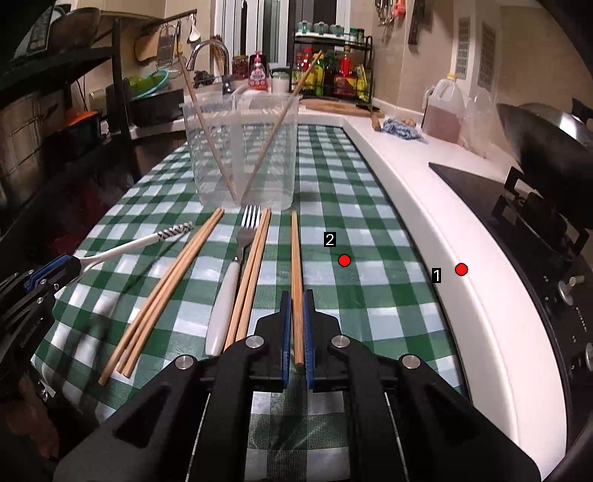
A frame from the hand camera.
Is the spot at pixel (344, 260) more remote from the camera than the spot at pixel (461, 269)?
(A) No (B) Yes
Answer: B
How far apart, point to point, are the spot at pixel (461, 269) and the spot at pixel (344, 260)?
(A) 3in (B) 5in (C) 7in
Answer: B
